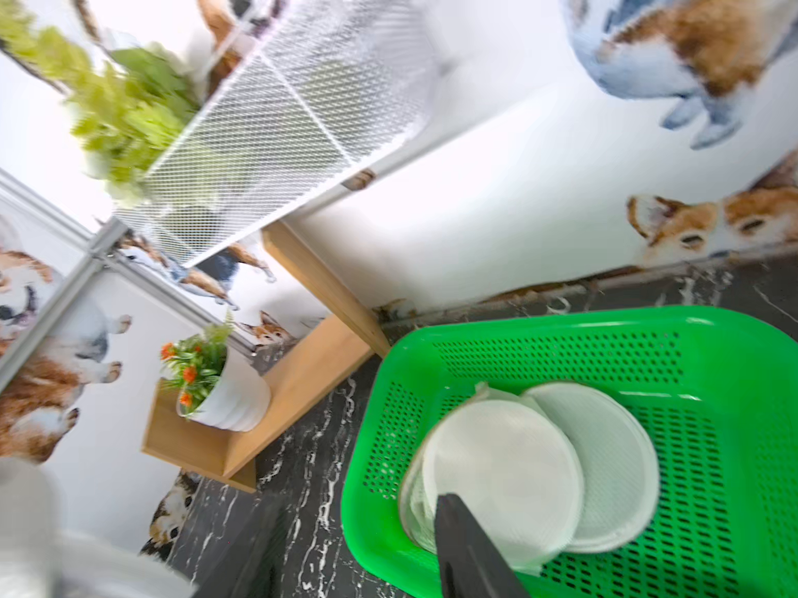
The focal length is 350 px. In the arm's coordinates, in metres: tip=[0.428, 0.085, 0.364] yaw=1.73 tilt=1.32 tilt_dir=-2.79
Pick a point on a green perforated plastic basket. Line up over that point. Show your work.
Green perforated plastic basket: pixel (755, 540)
Where the gripper would land: below the picture
Gap right in the picture: about 0.124 m
Gap up in the picture: about 0.046 m
Picture right, in the arm's axes = (cos(yaw), sin(yaw)) = (cos(1.73), sin(1.73)) = (-0.159, 0.987)
Picture up, in the arm's axes = (-sin(yaw), cos(yaw)) = (-0.987, -0.159)
Move = gap right * picture right + gap up * picture up = 0.124 * (-0.159, 0.987) + 0.046 * (-0.987, -0.159) = (-0.065, 0.115) m
Target = tip + move = (0.428, 0.085) + (-0.065, 0.115) = (0.363, 0.200) m
Distance to move = sqrt((-0.065)^2 + 0.115^2) = 0.132 m
Lined up already (within 0.02 m)? 0.132 >= 0.02, so no
